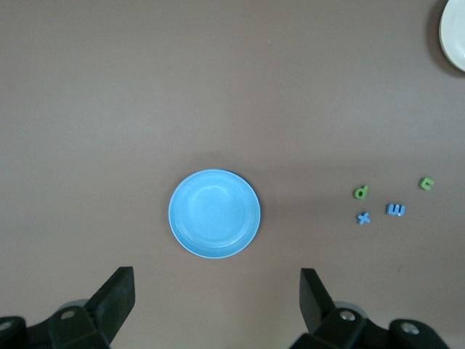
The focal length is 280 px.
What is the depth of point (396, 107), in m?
0.615
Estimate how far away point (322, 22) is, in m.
0.588
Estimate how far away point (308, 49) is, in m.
0.595
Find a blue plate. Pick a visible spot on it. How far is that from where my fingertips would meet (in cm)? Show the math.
Where the fingertips would meet: at (217, 284), depth ≈ 16.4 cm
Blue plate: at (213, 214), depth ≈ 63.4 cm
Forward = object depth − fingertip depth = 63.4 − 16.4 = 47.0 cm
Right of the fingertips ≈ -3.6 cm
Down from the fingertips ≈ 2.0 cm
Straight-line distance = √(forward² + right² + down²) = √(47.0² + (-3.6)² + 2.0²) = 47.2 cm
